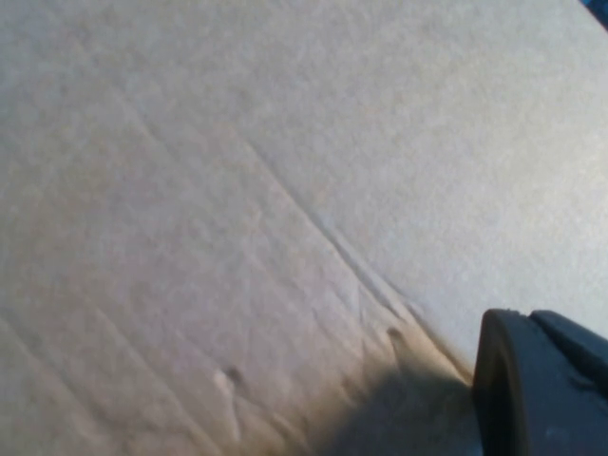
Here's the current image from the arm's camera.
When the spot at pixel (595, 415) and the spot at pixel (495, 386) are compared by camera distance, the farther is the spot at pixel (495, 386).
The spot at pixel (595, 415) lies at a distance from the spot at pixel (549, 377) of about 1.1 cm.
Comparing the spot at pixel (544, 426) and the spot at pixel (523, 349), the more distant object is the spot at pixel (523, 349).
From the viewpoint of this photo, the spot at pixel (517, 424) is 7.8 cm away.
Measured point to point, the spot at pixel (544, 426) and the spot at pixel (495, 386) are 2.8 cm apart.
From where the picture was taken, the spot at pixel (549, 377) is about 8.8 cm away.
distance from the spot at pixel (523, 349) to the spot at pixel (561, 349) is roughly 0.7 cm
